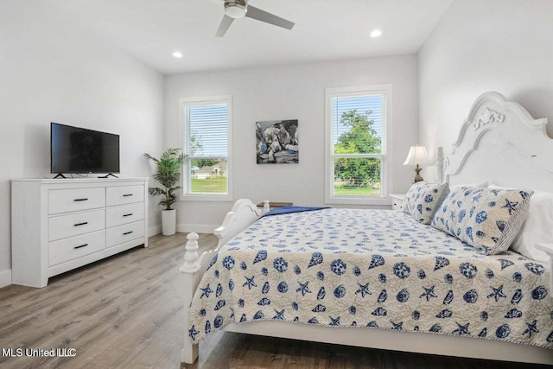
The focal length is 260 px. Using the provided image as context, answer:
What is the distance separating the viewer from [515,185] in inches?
70.0

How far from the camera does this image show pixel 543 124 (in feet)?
5.11

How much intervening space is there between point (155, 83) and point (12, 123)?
2375 mm

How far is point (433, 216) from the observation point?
2193mm

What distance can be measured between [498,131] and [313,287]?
5.93 feet

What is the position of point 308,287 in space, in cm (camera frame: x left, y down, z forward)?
(-17, 53, 135)

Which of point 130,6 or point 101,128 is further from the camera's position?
point 101,128

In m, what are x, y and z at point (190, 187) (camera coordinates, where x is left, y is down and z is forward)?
(1.56, 0.06, 4.80)

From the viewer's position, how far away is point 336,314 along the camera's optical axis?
1335 mm

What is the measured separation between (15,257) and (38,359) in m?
1.58

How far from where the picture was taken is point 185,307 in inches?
56.8

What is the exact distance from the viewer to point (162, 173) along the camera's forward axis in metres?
4.47

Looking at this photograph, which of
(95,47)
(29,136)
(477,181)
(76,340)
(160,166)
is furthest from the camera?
(160,166)

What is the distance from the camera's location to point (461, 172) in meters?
2.51

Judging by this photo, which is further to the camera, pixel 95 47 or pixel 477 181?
pixel 95 47

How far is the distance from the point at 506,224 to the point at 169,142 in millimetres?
4740

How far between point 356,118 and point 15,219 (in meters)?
4.30

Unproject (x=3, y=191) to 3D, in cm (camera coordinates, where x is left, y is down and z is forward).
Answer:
(255, 6, 247)

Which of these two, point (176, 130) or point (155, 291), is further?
point (176, 130)

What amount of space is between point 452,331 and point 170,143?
471 centimetres

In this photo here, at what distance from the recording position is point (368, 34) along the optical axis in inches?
133

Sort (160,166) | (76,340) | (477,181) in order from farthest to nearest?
(160,166)
(477,181)
(76,340)

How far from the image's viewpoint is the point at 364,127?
13.5ft
